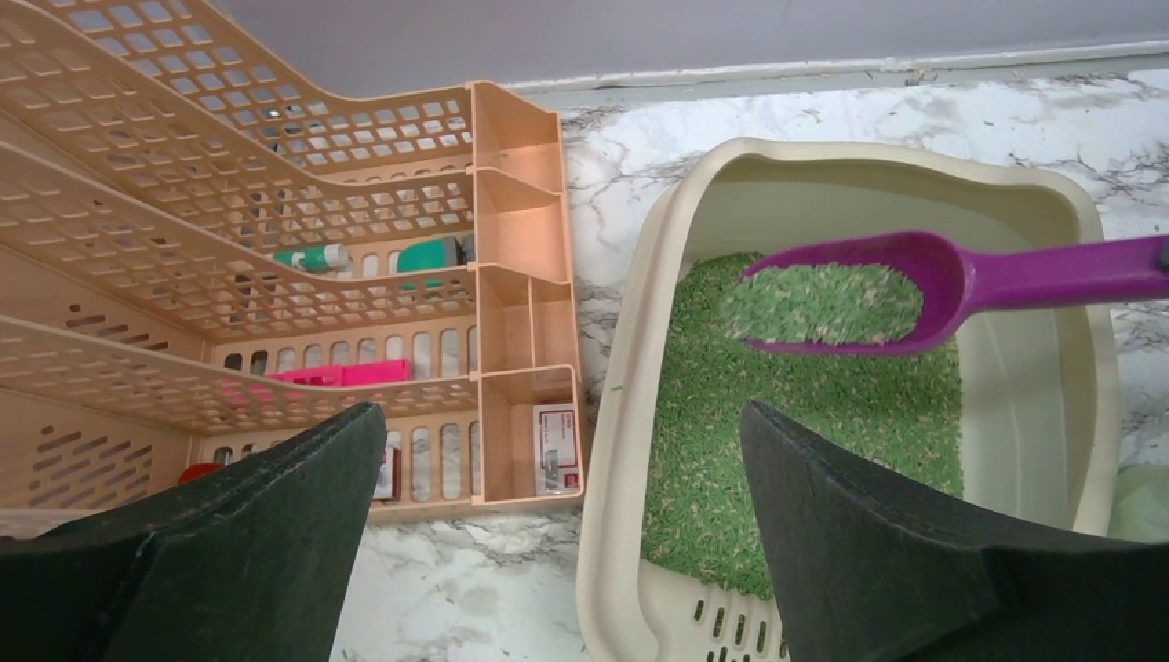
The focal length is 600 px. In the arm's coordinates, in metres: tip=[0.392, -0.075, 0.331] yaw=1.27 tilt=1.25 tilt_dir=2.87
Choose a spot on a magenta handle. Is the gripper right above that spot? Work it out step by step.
Magenta handle: at (1110, 272)
Spot straight below the gripper: (605, 503)
Gap right in the picture ~ 0.198 m
Gap up in the picture ~ 0.064 m
Picture right, in the arm's axes = (cos(yaw), sin(yaw)) = (cos(1.27), sin(1.27)) = (0.296, 0.955)
Picture up, in the arm's axes = (-sin(yaw), cos(yaw)) = (-0.955, 0.296)
Move = gap right * picture right + gap up * picture up = 0.198 * (0.296, 0.955) + 0.064 * (-0.955, 0.296) = (-0.003, 0.208) m
Target = tip + move = (0.392, -0.075) + (-0.003, 0.208) = (0.389, 0.133) m
Distance to move = sqrt((-0.003)**2 + 0.208**2) = 0.208 m
Lined up (within 0.02 m)? 0.208 >= 0.02, so no
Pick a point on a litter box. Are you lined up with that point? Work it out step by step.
Litter box: at (768, 196)
Spot straight below the gripper: (605, 503)
Gap right in the picture ~ 0.121 m
Gap up in the picture ~ 0.215 m
Picture right, in the arm's axes = (cos(yaw), sin(yaw)) = (cos(1.27), sin(1.27)) = (0.296, 0.955)
Picture up, in the arm's axes = (-sin(yaw), cos(yaw)) = (-0.955, 0.296)
Move = gap right * picture right + gap up * picture up = 0.121 * (0.296, 0.955) + 0.215 * (-0.955, 0.296) = (-0.170, 0.179) m
Target = tip + move = (0.392, -0.075) + (-0.170, 0.179) = (0.222, 0.104) m
Distance to move = sqrt((-0.170)**2 + 0.179**2) = 0.247 m
Lined up (within 0.02 m)? 0.247 >= 0.02, so no
